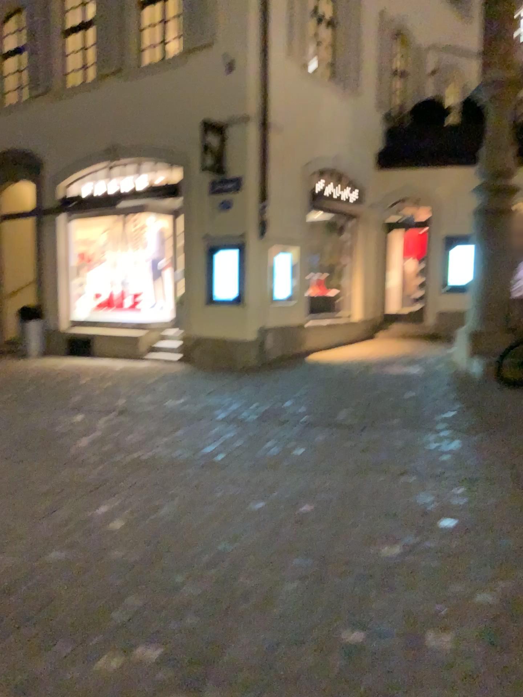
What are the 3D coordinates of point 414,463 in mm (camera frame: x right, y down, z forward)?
(1172, 931, 4418)

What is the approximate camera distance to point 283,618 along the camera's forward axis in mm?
2287

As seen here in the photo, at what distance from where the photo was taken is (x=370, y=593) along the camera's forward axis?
2475mm

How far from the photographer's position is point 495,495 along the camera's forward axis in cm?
367

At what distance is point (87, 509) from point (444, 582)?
6.77 ft

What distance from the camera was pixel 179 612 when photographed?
2324 millimetres

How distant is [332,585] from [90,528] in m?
1.40

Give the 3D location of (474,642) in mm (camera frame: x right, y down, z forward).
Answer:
(786, 1111, 2133)

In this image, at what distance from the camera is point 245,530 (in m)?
3.14

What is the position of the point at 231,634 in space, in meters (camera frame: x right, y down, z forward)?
(-0.11, 1.10, 2.18)

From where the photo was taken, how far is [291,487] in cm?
390

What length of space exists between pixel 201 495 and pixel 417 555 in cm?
146

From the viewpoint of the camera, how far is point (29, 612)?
234 cm

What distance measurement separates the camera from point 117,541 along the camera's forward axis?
118 inches

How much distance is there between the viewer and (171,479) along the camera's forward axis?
4102 mm
